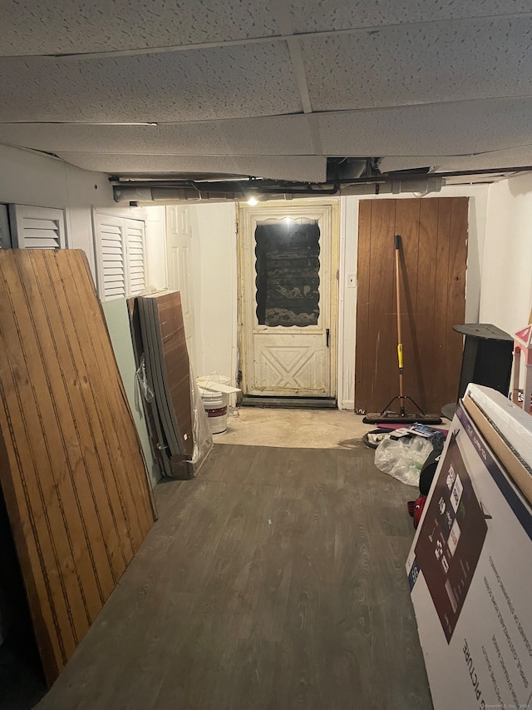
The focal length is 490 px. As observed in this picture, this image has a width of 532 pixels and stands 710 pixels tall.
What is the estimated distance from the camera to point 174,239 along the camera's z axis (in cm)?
436

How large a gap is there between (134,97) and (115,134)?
52 centimetres

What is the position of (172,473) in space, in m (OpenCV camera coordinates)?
(-0.67, 0.85, 3.49)

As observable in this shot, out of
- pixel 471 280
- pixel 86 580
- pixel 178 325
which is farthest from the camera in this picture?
pixel 471 280

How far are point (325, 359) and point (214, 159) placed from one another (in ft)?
10.1

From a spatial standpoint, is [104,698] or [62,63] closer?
[62,63]

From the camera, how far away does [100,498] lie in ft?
7.70

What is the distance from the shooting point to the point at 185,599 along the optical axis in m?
2.28

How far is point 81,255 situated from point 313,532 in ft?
6.61

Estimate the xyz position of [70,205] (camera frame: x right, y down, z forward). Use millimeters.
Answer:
(-1079, -825, 2691)

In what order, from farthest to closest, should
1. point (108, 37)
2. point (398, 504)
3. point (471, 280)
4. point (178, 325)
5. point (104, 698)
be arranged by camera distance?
point (471, 280), point (178, 325), point (398, 504), point (104, 698), point (108, 37)

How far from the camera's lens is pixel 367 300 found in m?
4.70

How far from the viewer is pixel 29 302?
2.12 m

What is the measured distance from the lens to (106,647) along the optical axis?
79.1 inches

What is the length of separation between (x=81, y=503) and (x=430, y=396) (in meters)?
3.53

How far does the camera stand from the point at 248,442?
4184 millimetres

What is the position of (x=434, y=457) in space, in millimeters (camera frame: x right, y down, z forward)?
(1091, 663, 3164)

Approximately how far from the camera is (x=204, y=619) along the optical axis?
216 cm

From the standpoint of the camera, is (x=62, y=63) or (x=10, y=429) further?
(x=10, y=429)

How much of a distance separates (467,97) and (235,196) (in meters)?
1.96

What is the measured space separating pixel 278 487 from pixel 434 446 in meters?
1.23

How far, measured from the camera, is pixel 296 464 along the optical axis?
372 centimetres

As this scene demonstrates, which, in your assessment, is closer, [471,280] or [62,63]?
[62,63]
